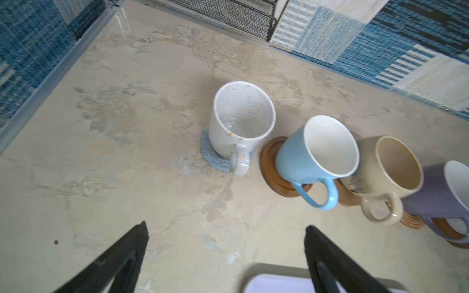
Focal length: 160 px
How far is it from the fingertips to the brown coaster at (277,183)?
A: 9 inches
B: 18 inches
Answer:
A
